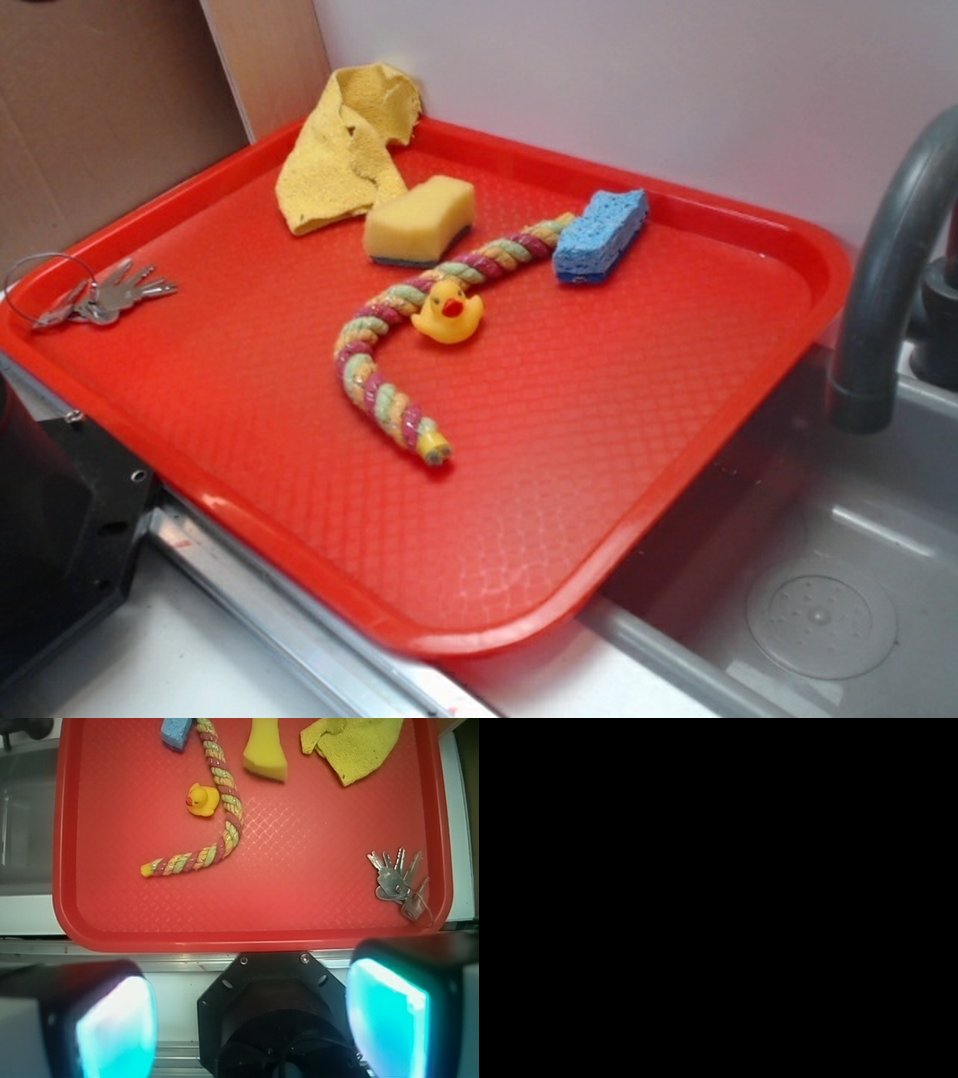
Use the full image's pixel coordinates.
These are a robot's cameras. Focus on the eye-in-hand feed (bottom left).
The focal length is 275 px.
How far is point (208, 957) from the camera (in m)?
0.283
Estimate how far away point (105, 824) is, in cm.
28.4
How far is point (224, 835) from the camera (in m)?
0.276
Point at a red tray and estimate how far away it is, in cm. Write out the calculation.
Pixel: (116, 920)
Opposite edges: (55, 815), (445, 815)
Apparent size = 445 − 55 = 390 px
Real size ≈ 40.7 cm
Depth = focal length × real size ÷ apparent size = 275 × 40.7 ÷ 390 = 28.7 cm
